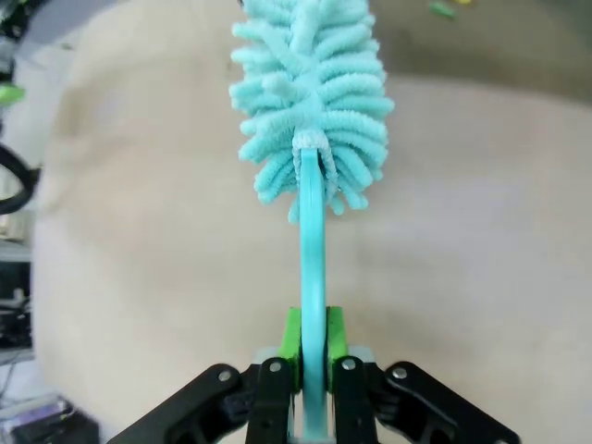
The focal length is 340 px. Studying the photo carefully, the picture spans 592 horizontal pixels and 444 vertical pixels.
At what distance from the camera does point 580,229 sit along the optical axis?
20.8cm

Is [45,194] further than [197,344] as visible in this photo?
Yes

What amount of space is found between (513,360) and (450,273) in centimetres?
9.6

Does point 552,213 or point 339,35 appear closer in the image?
point 339,35

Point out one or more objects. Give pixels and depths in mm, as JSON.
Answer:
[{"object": "microfibre duster", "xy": [310, 83], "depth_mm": 118}]

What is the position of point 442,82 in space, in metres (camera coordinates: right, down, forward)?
(0.129, -0.129, 0.253)

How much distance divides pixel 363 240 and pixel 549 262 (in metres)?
0.161

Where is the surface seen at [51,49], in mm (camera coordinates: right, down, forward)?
(-1832, -1358, 1754)

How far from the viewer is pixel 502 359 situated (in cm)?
22.2

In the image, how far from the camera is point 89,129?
1.228 feet

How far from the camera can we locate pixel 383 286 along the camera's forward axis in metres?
0.256

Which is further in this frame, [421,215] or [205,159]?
[205,159]

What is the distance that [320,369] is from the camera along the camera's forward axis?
11.8cm

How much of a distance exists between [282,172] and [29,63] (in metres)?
3.011

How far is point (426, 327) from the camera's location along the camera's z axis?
9.59 inches

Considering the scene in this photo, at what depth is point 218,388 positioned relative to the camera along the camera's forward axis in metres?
0.096

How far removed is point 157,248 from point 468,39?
36.9cm

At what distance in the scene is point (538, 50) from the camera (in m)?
0.225
